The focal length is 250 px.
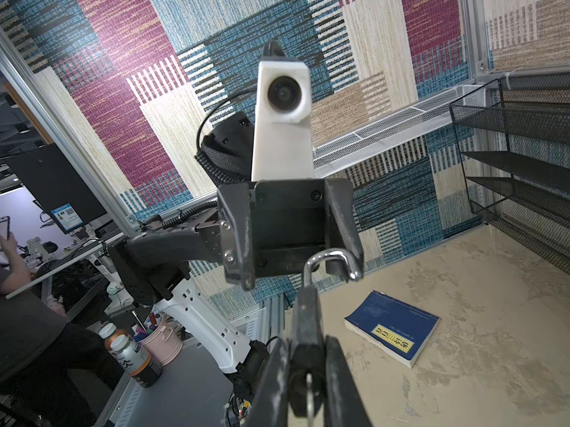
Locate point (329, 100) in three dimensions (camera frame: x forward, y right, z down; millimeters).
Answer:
(651, 119, -277)

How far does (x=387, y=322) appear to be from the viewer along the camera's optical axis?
591 millimetres

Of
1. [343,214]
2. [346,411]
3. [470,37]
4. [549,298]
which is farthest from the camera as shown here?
[470,37]

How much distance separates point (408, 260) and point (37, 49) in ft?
3.443

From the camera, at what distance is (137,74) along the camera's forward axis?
627mm

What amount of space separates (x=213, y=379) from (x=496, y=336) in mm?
678

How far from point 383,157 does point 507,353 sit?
1.642 ft

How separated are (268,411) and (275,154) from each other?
0.491 feet

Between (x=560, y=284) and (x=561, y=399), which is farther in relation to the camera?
(x=560, y=284)

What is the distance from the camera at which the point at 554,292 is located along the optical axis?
1.575 feet

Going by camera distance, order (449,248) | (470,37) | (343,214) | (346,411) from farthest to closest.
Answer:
1. (449,248)
2. (470,37)
3. (343,214)
4. (346,411)

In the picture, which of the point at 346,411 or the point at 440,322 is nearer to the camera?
the point at 346,411

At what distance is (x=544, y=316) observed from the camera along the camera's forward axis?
453 millimetres

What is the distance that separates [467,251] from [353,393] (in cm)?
78.0

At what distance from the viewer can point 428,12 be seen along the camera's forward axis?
0.578 meters

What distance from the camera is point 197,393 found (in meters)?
0.685

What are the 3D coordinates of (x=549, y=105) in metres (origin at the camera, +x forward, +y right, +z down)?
(0.450, 0.520, -0.200)

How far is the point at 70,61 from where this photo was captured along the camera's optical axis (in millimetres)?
617

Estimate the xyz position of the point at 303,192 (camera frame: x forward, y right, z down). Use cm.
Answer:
(18.5, 1.5, -1.5)

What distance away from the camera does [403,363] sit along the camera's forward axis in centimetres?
50.9

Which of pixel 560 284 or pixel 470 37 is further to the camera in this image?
pixel 470 37

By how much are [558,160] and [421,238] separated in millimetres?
385

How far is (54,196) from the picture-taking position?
0.777 meters
